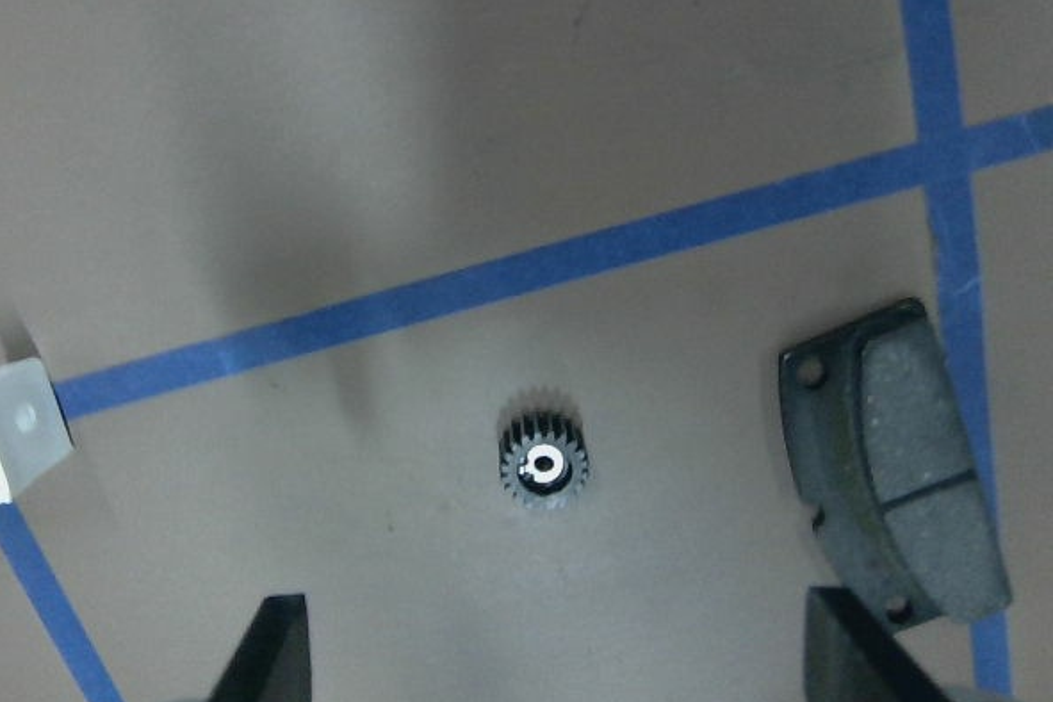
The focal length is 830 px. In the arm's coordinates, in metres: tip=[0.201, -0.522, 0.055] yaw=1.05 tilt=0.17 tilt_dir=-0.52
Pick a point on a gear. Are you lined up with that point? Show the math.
Gear: at (544, 462)
Spot straight below the gripper: (539, 499)
Offset right in the picture ≈ 0.002 m
Offset up in the picture ≈ 0.007 m
Picture right, in the arm's axes = (cos(yaw), sin(yaw)) = (cos(1.05), sin(1.05)) = (0.498, 0.867)
Picture up, in the arm's axes = (-sin(yaw), cos(yaw)) = (-0.867, 0.498)
Move = offset right × picture right + offset up × picture up = 0.002 × (0.498, 0.867) + 0.007 × (-0.867, 0.498) = (-0.005, 0.005) m
Goal = tip + move = (0.201, -0.522) + (-0.005, 0.005) = (0.196, -0.517) m
Length of the move = √((-0.005)² + 0.005²) = 0.007 m
Lined up (within 0.02 m)? 0.007 < 0.02, so yes
